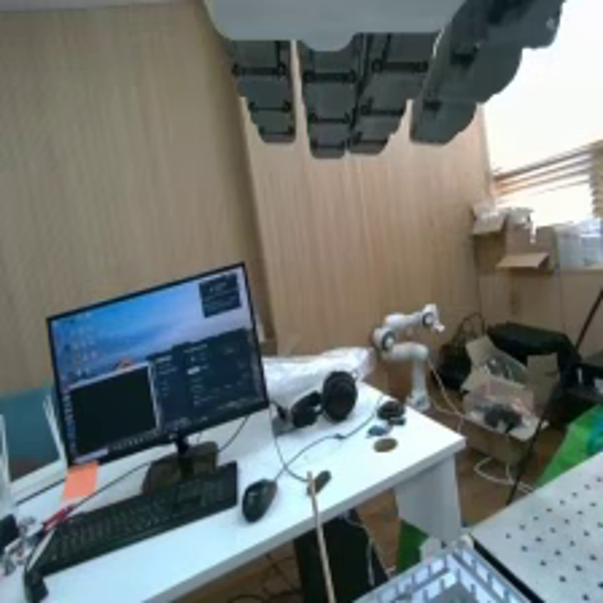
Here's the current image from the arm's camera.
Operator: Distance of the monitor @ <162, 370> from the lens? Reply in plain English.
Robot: Around 1.013 meters.
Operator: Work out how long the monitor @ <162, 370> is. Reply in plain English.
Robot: I make the monitor @ <162, 370> about 0.545 meters.
